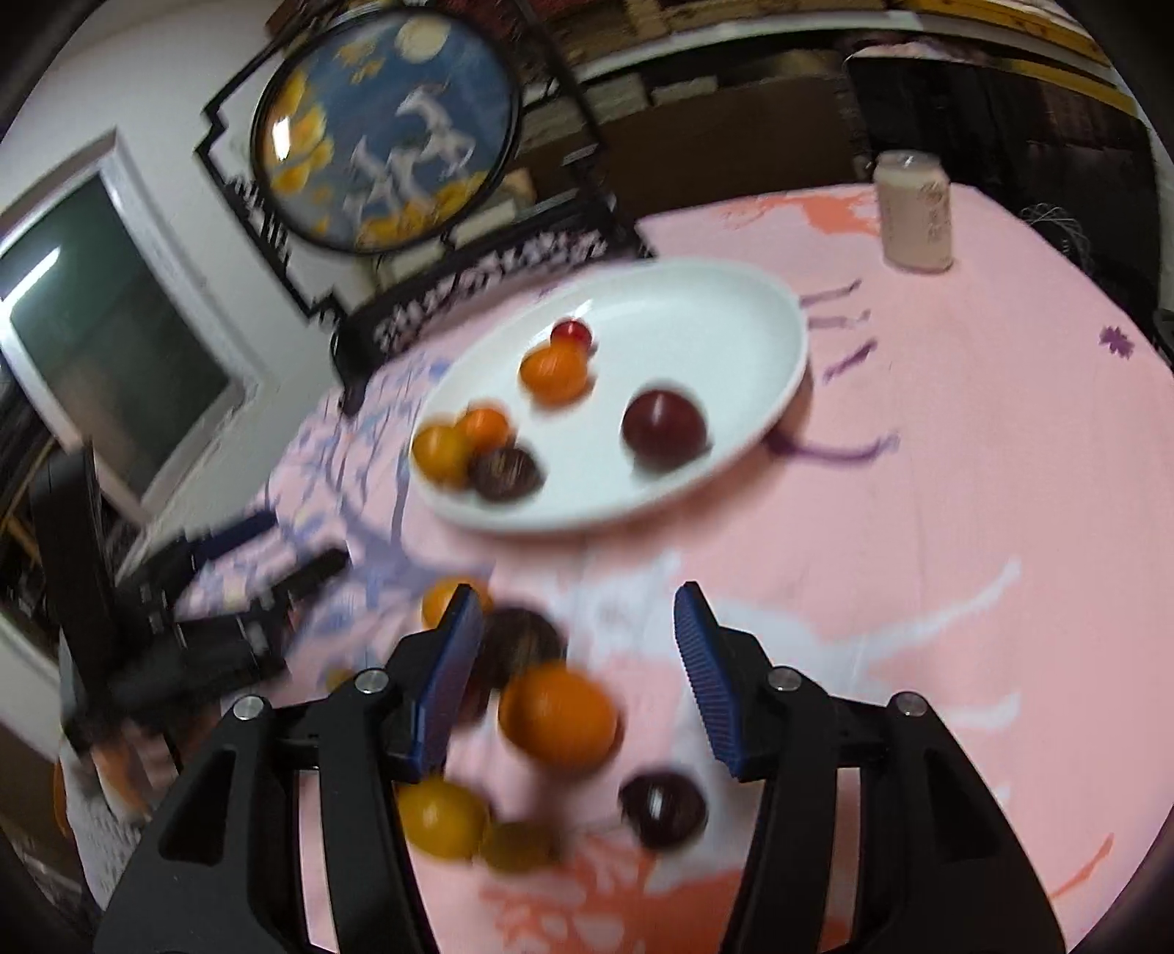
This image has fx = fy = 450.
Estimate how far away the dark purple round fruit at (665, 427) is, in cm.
20.5
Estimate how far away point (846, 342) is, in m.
0.231
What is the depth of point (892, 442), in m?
0.176
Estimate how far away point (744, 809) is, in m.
0.111
